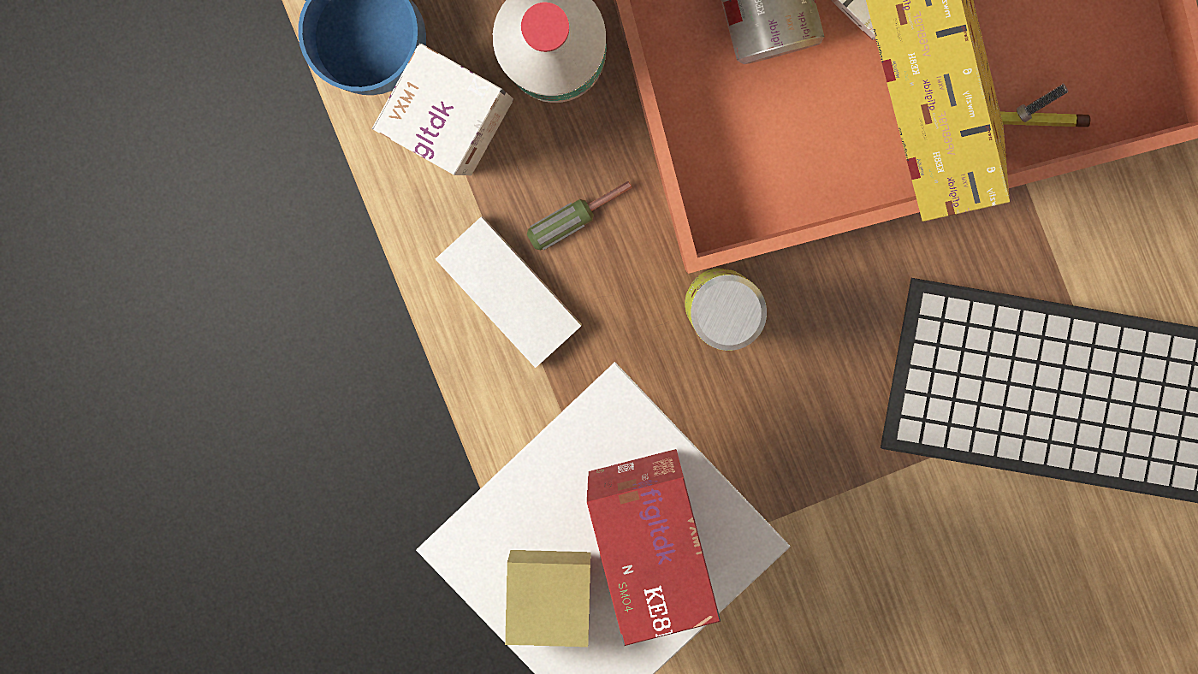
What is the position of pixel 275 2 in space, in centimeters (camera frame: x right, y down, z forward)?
(-36.7, -37.8, 274.7)

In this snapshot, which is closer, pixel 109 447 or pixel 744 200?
pixel 744 200

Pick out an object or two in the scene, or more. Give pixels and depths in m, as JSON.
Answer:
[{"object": "box", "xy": [650, 547], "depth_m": 1.493}, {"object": "screwdriver", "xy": [568, 220], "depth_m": 1.799}]

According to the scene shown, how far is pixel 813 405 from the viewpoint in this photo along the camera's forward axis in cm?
182.7

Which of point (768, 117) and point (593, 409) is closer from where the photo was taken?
point (593, 409)

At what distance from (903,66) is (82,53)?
4.533ft

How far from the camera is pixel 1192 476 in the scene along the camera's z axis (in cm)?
181.3

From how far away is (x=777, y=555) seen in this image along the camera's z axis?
1.652m

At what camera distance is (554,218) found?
1.800 meters

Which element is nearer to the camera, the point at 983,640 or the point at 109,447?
the point at 983,640

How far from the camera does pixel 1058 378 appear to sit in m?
1.808

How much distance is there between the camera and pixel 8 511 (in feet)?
9.139

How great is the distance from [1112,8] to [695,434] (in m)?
0.444

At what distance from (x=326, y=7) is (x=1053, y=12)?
0.541 meters

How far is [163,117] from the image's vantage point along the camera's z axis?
275.6 cm

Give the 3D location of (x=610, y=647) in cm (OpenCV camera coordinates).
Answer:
(0.8, 21.2, 165.7)

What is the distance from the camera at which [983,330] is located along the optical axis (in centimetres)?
180.6

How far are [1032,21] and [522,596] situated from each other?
588 mm
